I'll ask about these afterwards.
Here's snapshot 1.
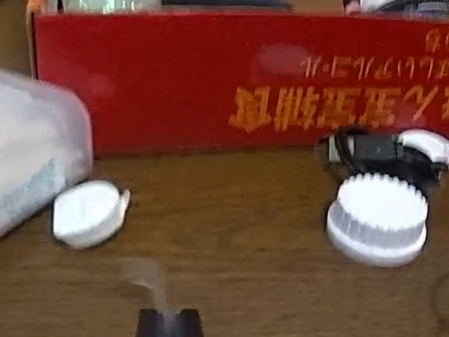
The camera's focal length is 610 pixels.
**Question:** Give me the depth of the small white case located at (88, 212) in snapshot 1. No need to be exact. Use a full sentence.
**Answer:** The small white case located at (88, 212) in snapshot 1 is at a depth of 224 millimetres.

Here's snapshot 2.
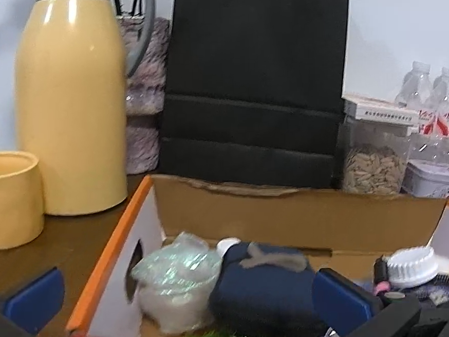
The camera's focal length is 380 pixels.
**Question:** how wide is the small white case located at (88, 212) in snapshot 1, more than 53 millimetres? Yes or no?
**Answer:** no

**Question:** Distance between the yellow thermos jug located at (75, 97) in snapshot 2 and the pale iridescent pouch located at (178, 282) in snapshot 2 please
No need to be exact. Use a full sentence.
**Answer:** The segment joining the yellow thermos jug located at (75, 97) in snapshot 2 and the pale iridescent pouch located at (178, 282) in snapshot 2 has a length of 248 millimetres.

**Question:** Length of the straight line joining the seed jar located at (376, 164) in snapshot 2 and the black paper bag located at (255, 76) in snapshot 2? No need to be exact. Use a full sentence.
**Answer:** The vector from the seed jar located at (376, 164) in snapshot 2 to the black paper bag located at (255, 76) in snapshot 2 has a length of 217 millimetres.

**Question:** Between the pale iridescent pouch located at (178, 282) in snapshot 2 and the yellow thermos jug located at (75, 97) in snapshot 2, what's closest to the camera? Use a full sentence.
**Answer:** Comparing the pale iridescent pouch located at (178, 282) in snapshot 2 and the yellow thermos jug located at (75, 97) in snapshot 2, the smaller distance from the camera belongs to the pale iridescent pouch.

